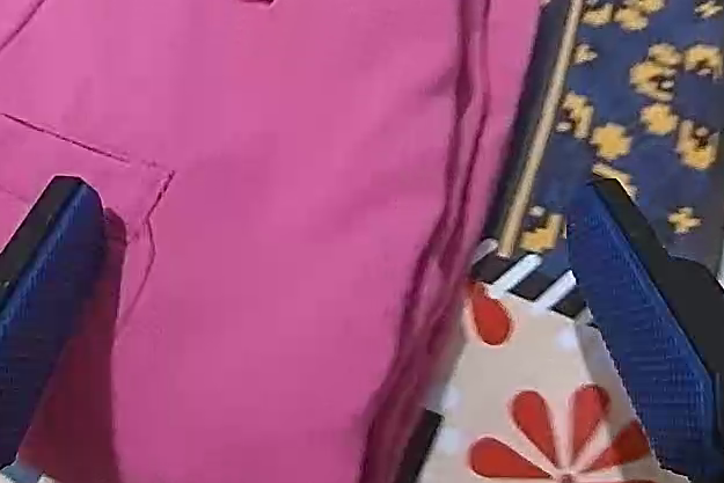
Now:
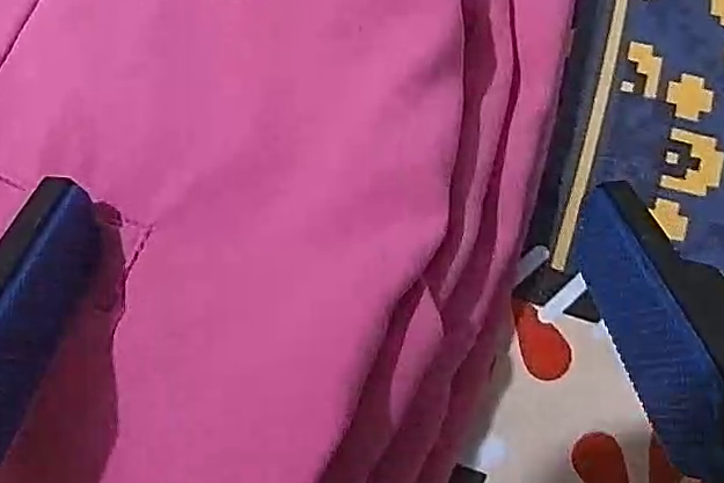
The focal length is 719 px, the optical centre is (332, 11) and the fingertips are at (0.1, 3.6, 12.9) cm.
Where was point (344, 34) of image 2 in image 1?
[352, 51]
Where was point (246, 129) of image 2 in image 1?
[259, 121]
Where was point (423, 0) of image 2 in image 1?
[426, 34]
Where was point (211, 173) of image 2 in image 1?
[224, 155]
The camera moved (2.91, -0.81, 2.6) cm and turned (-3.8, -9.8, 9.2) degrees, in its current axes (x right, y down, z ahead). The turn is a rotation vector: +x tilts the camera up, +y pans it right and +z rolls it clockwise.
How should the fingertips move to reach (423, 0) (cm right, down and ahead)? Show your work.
In image 1: (426, 34)
Lens distortion: small
With the camera's turn undone = (426, 34) rotated by (3.8, 9.8, -9.2) degrees = (554, -40)
Parallax in x = 554 - 423 = 131 px
Pixels from centre = 554 - 332 = 222 px
Depth = (focal length * move right - pixels from centre * move ahead) / parallax = (719 * 2.91 - 222 * 2.6) / 131 = (2092.29 - 577.2) / 131 = 1515.09 / 131 = 11.6 cm
Right of the camera = (x - centre x) * depth / focal length = (423 - 332) * 11.6 / 719 = 1.5 cm
Down from the camera = (y - centre y) * depth / focal length = (0 - 11) * 11.6 / 719 = -0.2 cm
Offset = (right, down, depth) - fingertips = (1.5, -0.2, 11.6) - (0.1, 3.6, 12.9) = (1.4, -3.8, -1.3) cm
Between the fingers? no
